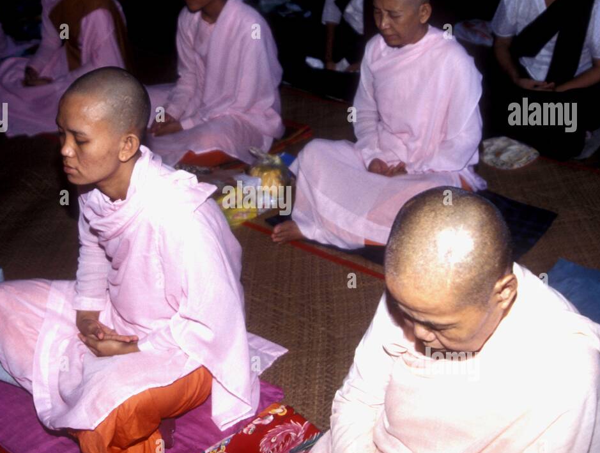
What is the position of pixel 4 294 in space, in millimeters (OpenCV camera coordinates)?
(-1244, 288, 2965)

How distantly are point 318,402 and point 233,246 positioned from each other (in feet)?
2.64

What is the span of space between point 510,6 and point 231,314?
3.59 metres

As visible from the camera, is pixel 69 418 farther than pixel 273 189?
No

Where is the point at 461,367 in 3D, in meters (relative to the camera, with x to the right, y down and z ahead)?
(0.42, 0.37, 1.92)

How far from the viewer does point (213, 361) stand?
2751 millimetres

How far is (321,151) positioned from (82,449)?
2.24 meters

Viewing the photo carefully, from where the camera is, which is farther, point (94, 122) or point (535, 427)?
point (94, 122)

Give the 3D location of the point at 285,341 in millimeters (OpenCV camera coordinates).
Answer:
(-69, 558, 3489)

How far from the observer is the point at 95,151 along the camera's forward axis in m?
2.56

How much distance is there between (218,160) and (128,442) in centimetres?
254

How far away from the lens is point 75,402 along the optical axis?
103 inches

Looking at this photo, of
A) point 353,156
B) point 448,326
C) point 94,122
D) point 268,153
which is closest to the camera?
point 448,326

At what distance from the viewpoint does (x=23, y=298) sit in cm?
298

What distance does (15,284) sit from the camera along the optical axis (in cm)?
302

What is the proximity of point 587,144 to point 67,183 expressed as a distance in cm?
367

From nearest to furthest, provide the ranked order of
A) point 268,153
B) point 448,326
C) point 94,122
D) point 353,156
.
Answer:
1. point 448,326
2. point 94,122
3. point 353,156
4. point 268,153

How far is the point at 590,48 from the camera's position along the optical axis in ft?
16.5

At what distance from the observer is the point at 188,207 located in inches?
103

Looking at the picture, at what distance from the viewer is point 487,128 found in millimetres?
5502

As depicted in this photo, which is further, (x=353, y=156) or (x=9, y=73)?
(x=9, y=73)

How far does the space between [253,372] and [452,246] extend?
1.58 m

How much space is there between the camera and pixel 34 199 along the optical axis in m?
4.70
